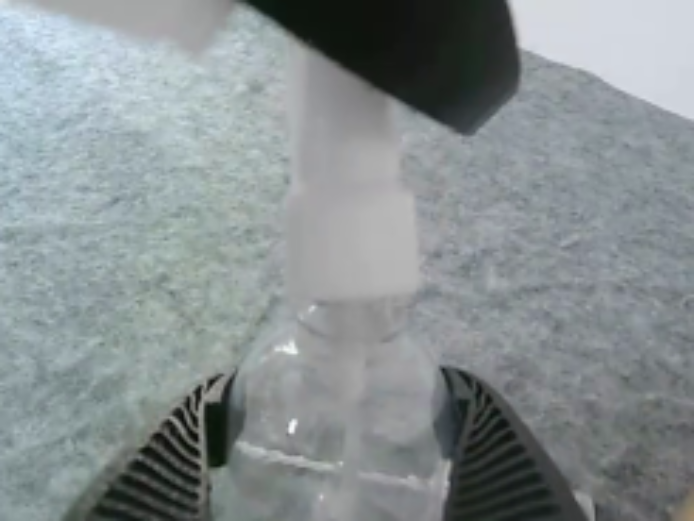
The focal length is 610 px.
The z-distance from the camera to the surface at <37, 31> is 41.0 cm.
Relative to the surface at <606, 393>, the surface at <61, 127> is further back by 10.7 cm.
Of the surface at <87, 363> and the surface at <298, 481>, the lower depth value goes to the surface at <298, 481>.
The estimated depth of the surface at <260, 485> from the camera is 11.7 cm.
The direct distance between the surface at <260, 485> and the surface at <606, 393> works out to 15.9 cm.
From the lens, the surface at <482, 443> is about 9.9 cm away.
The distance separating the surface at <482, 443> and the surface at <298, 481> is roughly 3.8 cm.
